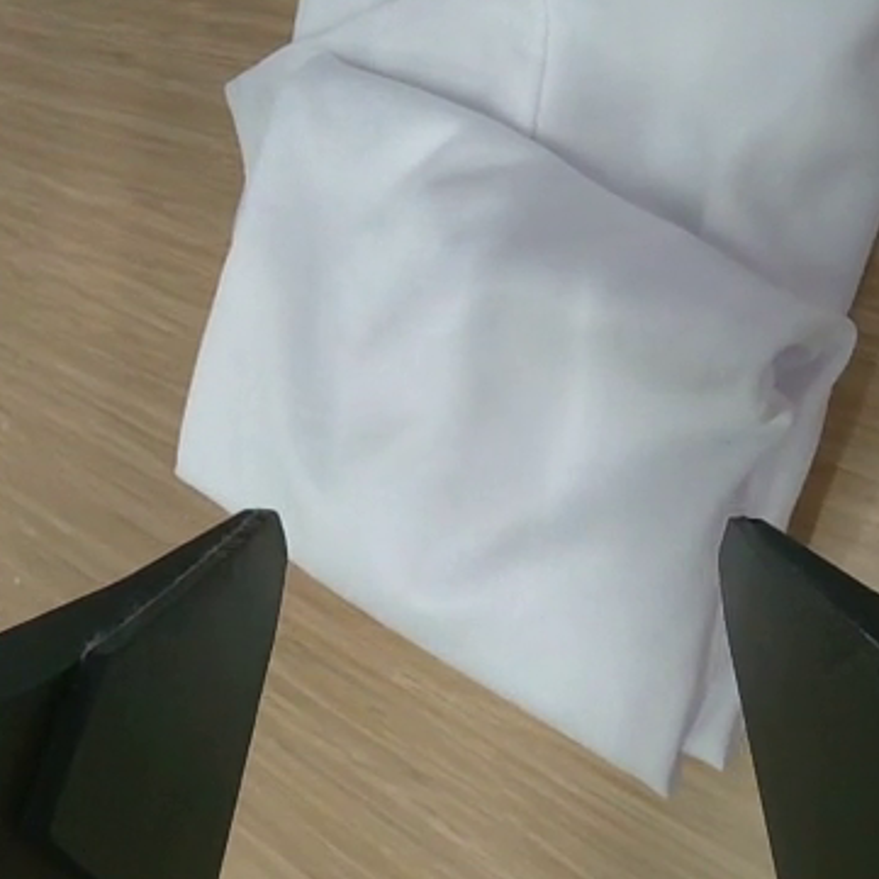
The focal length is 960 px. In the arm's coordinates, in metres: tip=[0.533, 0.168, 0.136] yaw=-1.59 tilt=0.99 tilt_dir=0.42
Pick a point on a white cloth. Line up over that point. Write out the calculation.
White cloth: at (570, 159)
Going straight down, the gripper lands at: (679, 503)
Error right in the image ≈ -0.043 m
Error up in the image ≈ 0.088 m
Image right, in the arm's axes = (cos(yaw), sin(yaw)) = (cos(-1.59), sin(-1.59)) = (-0.019, -1.000)
Image up, in the arm's axes = (-sin(yaw), cos(yaw)) = (1.000, -0.019)
Move = error right × image right + error up × image up = -0.043 × (-0.019, -1.000) + 0.088 × (1.000, -0.019) = (0.089, 0.041) m
Goal = tip + move = (0.533, 0.168) + (0.089, 0.041) = (0.622, 0.209) m
Length of the move = √(0.089² + 0.041²) = 0.098 m
Lined up already (within 0.02 m)? 0.098 ≥ 0.02, so no
